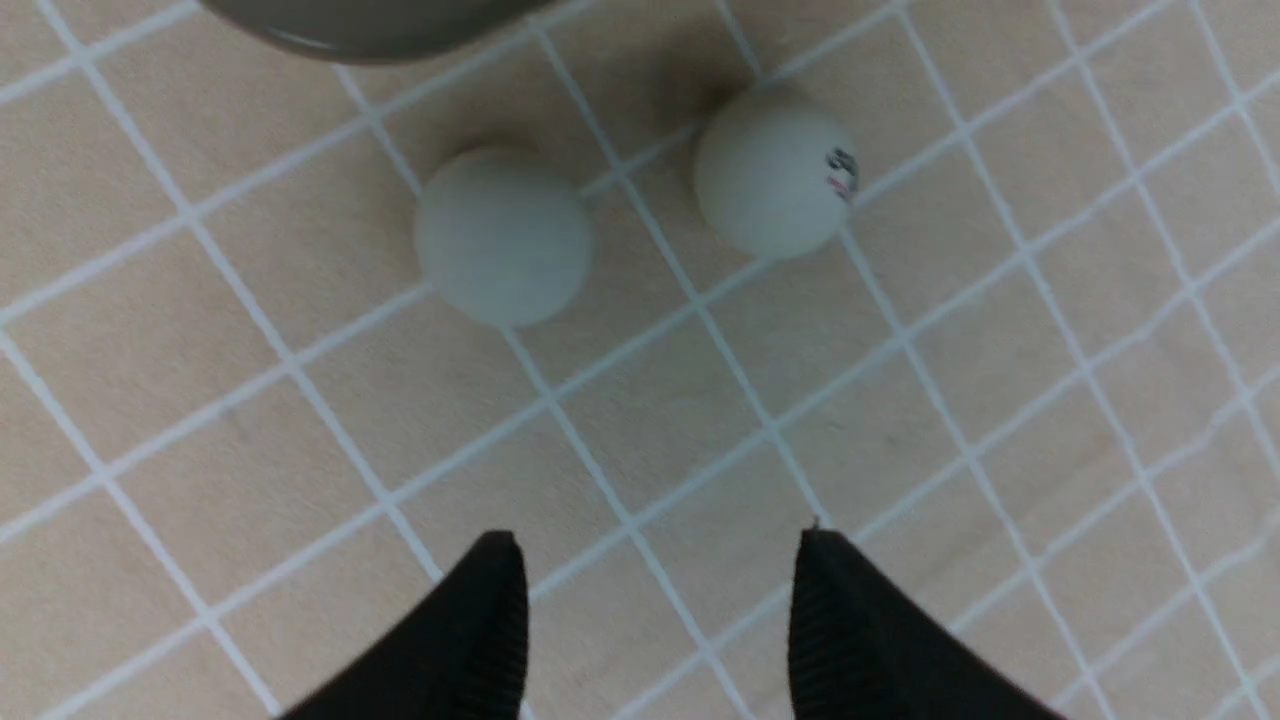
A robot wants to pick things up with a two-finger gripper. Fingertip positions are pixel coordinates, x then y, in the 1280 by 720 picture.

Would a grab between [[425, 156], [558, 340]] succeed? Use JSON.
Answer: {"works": true}

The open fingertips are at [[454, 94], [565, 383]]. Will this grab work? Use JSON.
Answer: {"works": true}

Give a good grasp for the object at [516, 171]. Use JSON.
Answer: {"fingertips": [[395, 156], [595, 329]]}

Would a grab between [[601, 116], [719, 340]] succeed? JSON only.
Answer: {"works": false, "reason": "slips"}

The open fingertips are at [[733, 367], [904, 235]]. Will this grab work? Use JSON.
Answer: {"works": false, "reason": "misses"}

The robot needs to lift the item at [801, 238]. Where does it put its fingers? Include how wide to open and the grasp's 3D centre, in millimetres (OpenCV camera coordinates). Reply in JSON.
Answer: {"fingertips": [[697, 72], [802, 295]], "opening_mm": 63, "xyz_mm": [28, -48, 233]}

